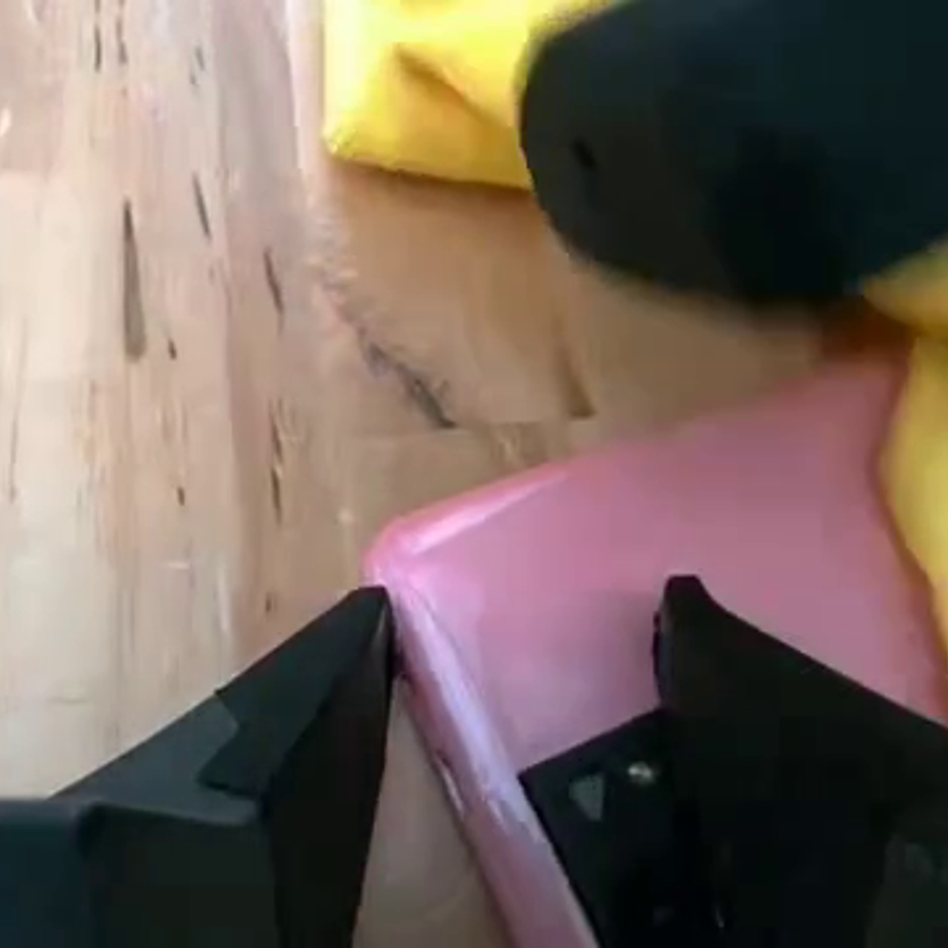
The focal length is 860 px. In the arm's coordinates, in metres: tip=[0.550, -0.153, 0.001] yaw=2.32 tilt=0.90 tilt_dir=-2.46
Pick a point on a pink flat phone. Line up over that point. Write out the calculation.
Pink flat phone: pixel (680, 559)
Where the gripper would land: (528, 630)
Gap right in the picture ≈ 0.019 m
Gap up in the picture ≈ 0.009 m
Picture right, in the arm's axes = (cos(yaw), sin(yaw)) = (cos(2.32), sin(2.32)) = (-0.681, 0.732)
Picture up, in the arm's axes = (-sin(yaw), cos(yaw)) = (-0.732, -0.681)
Move = gap right * picture right + gap up * picture up = 0.019 * (-0.681, 0.732) + 0.009 * (-0.732, -0.681) = (-0.020, 0.008) m
Goal = tip + move = (0.550, -0.153) + (-0.020, 0.008) = (0.530, -0.145) m
Distance to move = sqrt((-0.020)^2 + 0.008^2) = 0.022 m
Lined up before moving (within 0.02 m)? 0.022 >= 0.02, so no
